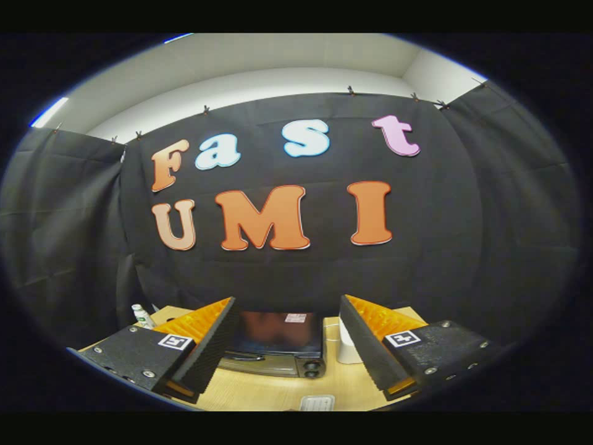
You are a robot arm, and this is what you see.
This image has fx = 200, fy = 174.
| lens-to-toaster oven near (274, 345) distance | 37.1 centimeters |
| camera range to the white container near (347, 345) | 36.9 centimeters |
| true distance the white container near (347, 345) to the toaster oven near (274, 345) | 16.7 centimeters |
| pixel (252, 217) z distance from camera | 78.4 centimeters |
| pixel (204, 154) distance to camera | 80.6 centimeters |
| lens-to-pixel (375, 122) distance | 69.6 centimeters |
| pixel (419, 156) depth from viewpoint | 68.0 centimeters |
